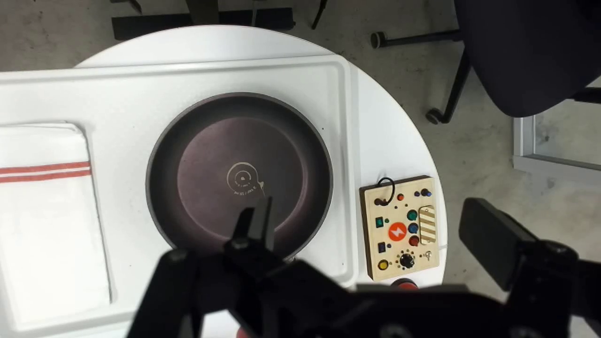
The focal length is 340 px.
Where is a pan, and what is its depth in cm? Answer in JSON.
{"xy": [239, 173], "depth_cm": 61.5}
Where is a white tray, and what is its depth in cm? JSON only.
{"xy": [122, 188], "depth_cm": 59.4}
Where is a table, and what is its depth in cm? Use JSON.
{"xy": [380, 117], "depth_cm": 65.0}
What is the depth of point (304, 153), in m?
0.620
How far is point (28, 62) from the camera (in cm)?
112.4
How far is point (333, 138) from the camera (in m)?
0.644
